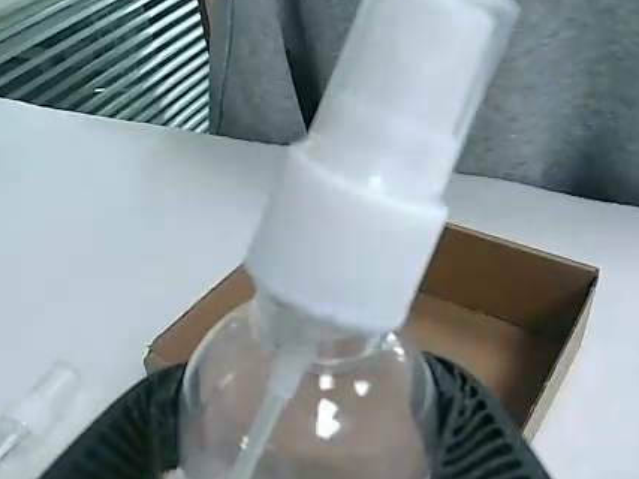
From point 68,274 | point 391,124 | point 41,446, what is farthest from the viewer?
point 68,274

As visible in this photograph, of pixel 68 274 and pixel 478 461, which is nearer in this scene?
pixel 478 461

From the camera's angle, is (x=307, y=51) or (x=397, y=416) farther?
(x=307, y=51)

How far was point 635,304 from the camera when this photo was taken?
0.378m

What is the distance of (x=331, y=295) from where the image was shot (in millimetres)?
96

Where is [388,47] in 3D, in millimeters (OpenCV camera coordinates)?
(9, -25, 89)

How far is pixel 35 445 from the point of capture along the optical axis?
32.7 cm

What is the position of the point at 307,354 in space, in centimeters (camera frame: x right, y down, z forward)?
(-0.2, 1.8, 10.4)

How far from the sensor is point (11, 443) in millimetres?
326

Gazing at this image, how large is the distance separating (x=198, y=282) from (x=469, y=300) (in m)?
0.167

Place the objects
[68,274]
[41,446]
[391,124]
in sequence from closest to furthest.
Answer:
[391,124] < [41,446] < [68,274]

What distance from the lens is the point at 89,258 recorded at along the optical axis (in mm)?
443

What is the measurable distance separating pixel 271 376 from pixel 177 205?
0.397 m

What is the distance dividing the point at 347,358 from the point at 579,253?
1.178 ft

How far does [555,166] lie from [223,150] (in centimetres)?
25.7

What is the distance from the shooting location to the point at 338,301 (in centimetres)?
9.6

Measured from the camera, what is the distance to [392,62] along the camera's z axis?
89mm

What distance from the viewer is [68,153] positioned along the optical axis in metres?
0.550

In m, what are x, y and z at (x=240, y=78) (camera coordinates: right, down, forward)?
(-0.063, -0.127, 0.545)

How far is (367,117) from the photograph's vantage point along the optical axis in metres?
0.091

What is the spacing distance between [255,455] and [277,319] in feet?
0.076

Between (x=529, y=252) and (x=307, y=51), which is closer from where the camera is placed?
(x=529, y=252)

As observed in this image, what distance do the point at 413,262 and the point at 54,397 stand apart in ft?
0.972
